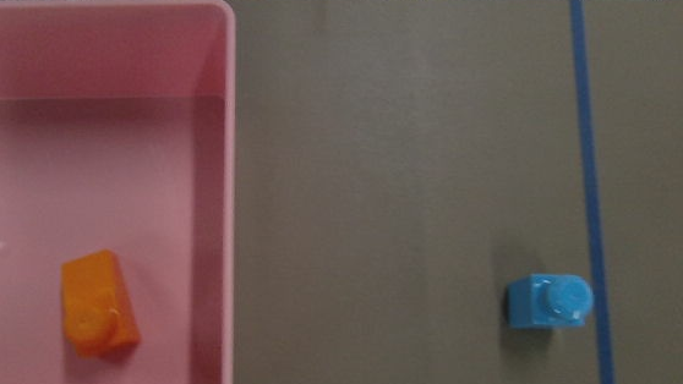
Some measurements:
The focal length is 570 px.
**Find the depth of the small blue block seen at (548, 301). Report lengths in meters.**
0.337 meters

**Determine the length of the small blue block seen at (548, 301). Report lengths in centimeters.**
5.7 centimeters

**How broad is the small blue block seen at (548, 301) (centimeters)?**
3.2 centimeters

